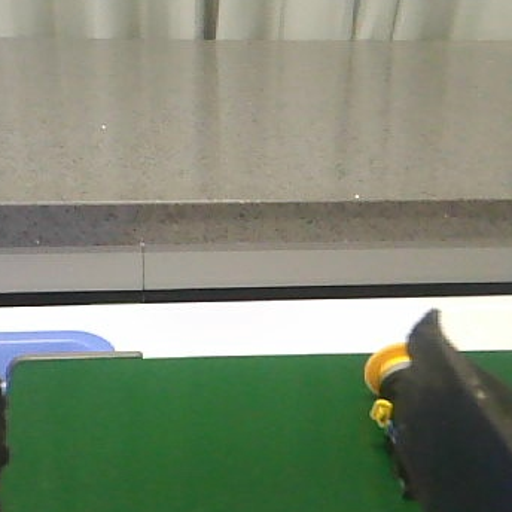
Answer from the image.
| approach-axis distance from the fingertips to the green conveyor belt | 7.9 inches. |
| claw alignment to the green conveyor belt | 0.4 inches to the right, 6.3 inches down. |
